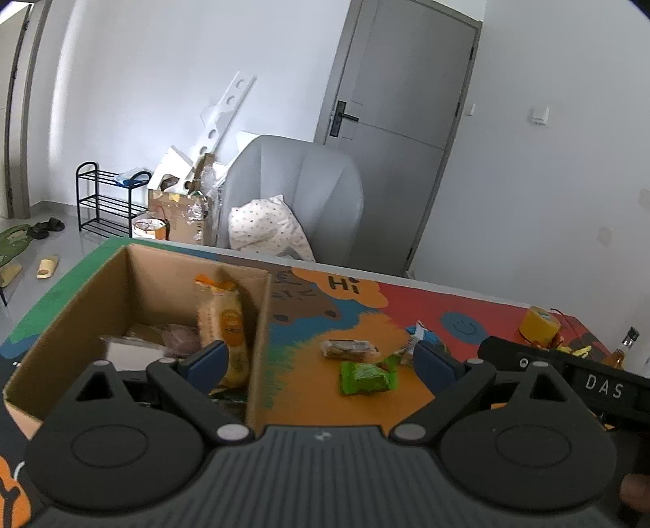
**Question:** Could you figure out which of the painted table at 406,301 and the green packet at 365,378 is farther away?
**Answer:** the painted table

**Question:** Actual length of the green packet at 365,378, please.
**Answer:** roughly 0.063 meters

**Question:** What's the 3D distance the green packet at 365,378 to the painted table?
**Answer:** roughly 0.238 meters

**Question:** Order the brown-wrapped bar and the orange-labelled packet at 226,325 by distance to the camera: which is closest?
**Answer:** the orange-labelled packet

